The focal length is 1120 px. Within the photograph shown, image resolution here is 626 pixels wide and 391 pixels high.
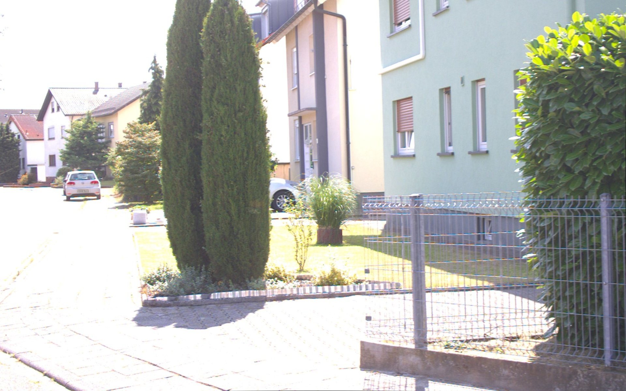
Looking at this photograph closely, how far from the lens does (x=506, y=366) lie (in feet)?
24.1

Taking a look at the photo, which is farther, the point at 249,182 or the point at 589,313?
the point at 249,182

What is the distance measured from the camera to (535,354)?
25.3ft

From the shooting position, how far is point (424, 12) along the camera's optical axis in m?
23.4

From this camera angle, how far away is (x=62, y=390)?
8.42 m

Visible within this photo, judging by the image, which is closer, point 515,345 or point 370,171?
point 515,345

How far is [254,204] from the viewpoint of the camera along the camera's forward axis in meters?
12.3

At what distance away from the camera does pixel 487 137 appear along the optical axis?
1974 centimetres

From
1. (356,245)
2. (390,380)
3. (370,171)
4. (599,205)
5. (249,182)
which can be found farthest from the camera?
(370,171)

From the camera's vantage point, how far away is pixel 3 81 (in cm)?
4913

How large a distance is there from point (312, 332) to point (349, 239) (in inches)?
414

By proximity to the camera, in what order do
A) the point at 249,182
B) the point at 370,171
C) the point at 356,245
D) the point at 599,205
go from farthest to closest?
1. the point at 370,171
2. the point at 356,245
3. the point at 249,182
4. the point at 599,205

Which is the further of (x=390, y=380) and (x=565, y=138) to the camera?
(x=390, y=380)

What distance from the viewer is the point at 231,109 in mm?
12319

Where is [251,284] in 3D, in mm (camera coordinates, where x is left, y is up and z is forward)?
(662, -1035, 12484)

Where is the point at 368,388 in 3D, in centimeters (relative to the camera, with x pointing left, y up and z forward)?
(-40, -135, 770)

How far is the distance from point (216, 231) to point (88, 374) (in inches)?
159

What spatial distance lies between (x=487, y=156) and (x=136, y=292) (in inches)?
315

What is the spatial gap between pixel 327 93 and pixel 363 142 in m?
3.34

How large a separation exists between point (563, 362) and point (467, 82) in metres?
13.8

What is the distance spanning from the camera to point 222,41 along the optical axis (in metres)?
12.4

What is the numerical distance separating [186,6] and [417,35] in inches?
459

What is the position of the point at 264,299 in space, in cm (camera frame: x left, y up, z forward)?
(50, -117, 1214)
